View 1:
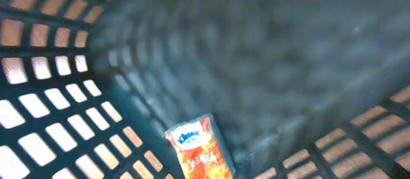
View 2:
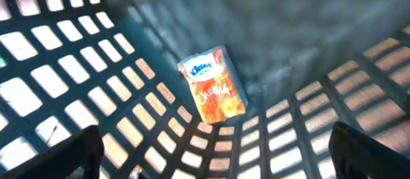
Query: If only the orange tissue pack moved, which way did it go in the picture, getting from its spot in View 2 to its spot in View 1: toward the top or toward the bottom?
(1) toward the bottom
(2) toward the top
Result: 1
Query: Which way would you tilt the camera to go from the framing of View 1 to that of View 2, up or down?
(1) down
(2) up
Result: 1
